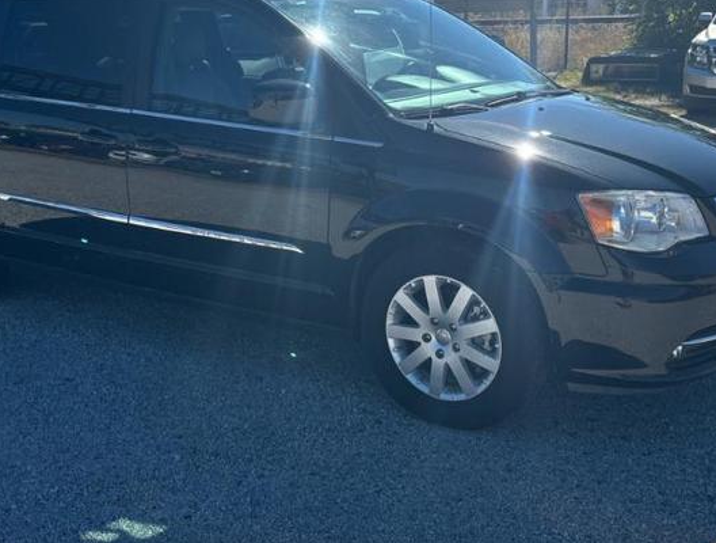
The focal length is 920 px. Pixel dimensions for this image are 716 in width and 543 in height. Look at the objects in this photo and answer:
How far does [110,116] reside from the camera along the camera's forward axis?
4.62 m

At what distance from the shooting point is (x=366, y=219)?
12.7ft

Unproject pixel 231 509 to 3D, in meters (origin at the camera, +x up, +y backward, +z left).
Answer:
(-0.85, -3.36, 0.46)

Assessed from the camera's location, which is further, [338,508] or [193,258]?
[193,258]

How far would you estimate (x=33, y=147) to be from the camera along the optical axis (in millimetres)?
4953

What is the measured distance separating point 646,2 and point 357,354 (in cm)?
1735

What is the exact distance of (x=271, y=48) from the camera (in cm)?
424

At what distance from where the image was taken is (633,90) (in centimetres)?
1700

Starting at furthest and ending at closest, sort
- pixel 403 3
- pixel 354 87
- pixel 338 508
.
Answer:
pixel 403 3 > pixel 354 87 > pixel 338 508

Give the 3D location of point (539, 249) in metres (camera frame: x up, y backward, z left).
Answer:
(0.09, -3.57, -0.69)

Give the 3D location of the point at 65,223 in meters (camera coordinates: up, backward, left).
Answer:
(0.26, -4.95, 1.61)

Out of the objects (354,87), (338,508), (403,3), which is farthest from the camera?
(403,3)

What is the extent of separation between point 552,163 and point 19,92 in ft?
10.1

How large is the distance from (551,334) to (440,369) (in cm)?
50

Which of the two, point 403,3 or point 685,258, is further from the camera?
point 403,3

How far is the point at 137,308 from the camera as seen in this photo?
5467 millimetres

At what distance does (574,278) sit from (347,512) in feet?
3.97

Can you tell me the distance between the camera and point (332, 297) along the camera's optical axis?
4.10 meters

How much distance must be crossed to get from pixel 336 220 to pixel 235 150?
2.04 feet

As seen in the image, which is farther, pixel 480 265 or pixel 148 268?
pixel 148 268

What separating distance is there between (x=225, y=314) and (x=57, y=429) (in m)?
1.25

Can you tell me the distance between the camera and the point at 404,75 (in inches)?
172

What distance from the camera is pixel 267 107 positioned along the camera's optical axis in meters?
4.05
